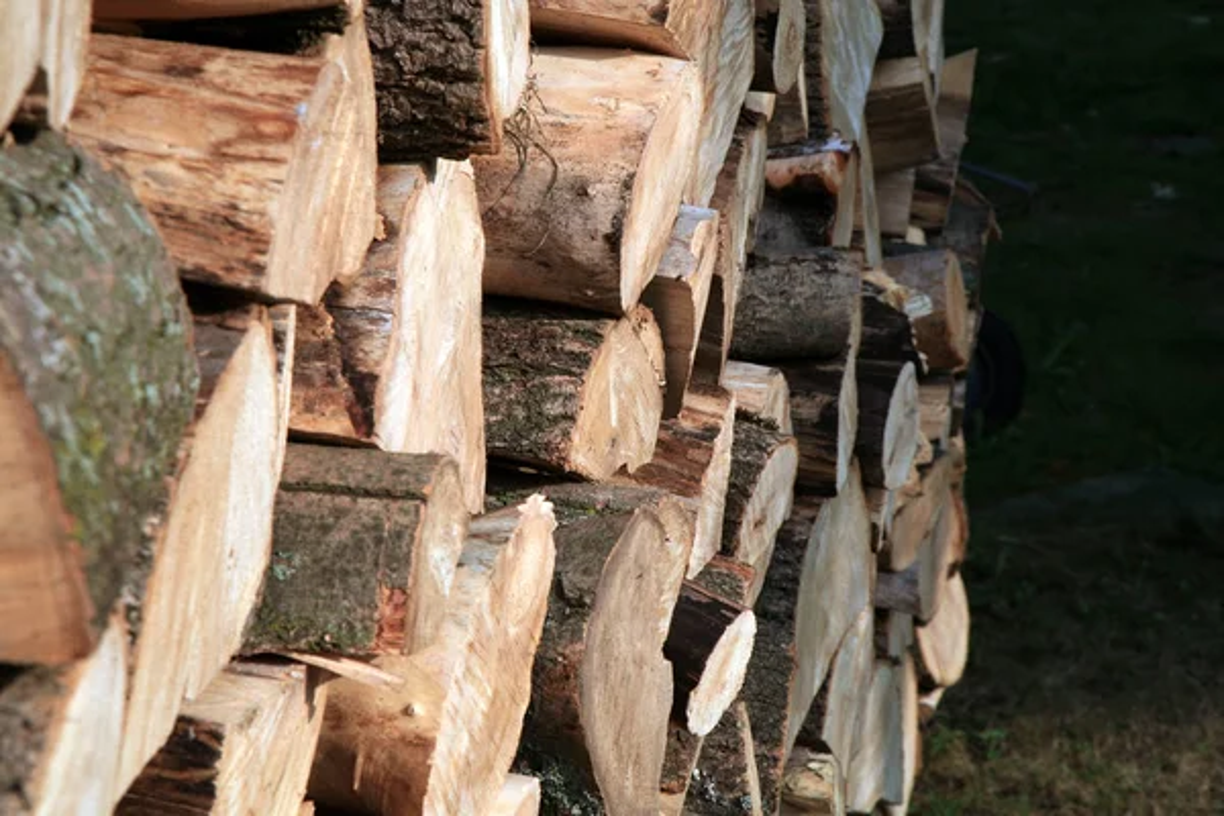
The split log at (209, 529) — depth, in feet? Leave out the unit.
4.1

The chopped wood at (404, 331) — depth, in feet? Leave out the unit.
4.8

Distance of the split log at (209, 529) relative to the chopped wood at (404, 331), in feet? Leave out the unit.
0.8

